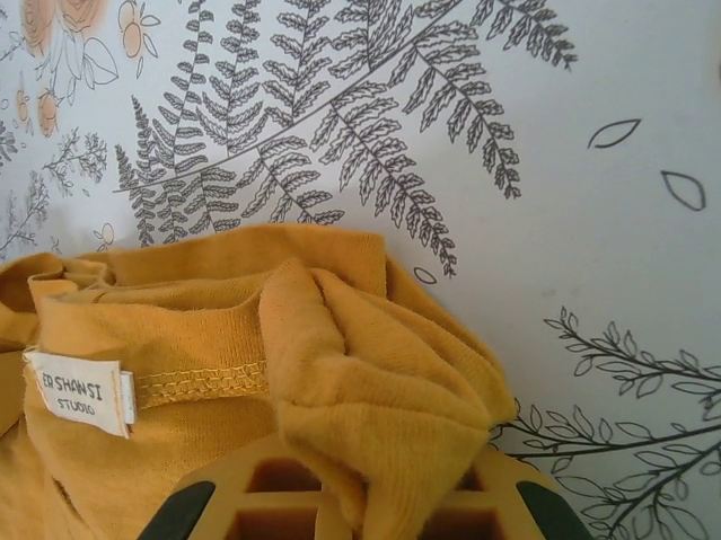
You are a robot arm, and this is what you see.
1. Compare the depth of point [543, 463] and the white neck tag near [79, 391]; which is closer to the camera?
Point [543, 463] is nearer the lens.
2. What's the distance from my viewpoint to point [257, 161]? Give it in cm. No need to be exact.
I'd say 11 cm.
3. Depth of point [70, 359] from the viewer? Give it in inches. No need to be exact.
Somewhere near 4 in.
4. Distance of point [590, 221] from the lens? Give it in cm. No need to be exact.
Roughly 7 cm.
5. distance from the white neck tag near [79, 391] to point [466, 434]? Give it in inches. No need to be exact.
Looks like 3 in.
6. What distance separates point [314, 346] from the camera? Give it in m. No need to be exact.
Point [314, 346] sits about 0.07 m away.
